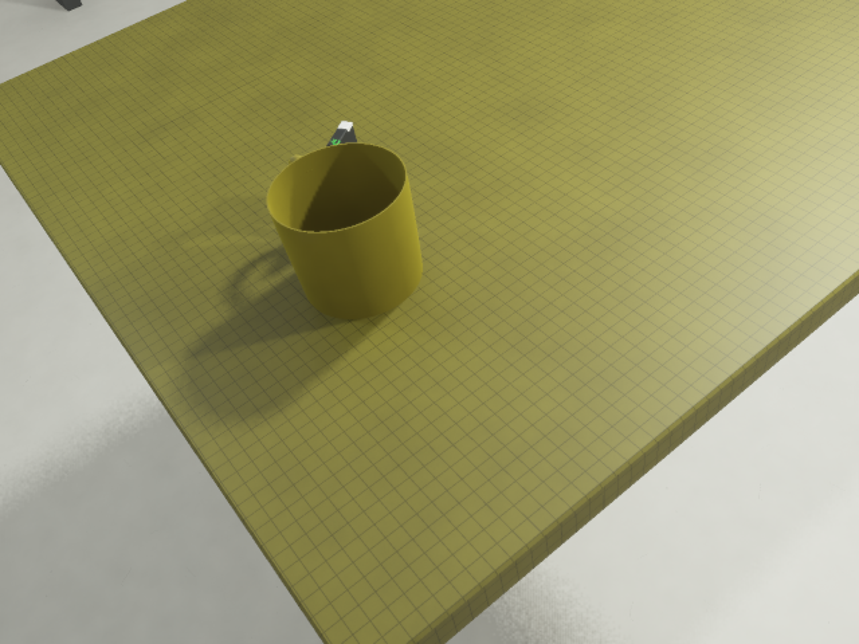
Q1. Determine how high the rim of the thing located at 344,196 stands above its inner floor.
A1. 0.077 meters

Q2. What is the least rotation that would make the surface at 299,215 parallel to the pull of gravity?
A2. 2°

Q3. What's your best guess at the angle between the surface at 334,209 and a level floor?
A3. 88°

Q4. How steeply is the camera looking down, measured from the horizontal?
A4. 46°

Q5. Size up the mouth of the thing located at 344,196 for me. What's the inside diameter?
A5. 0.096 meters

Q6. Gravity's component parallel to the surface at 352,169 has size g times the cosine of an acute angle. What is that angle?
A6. 2°

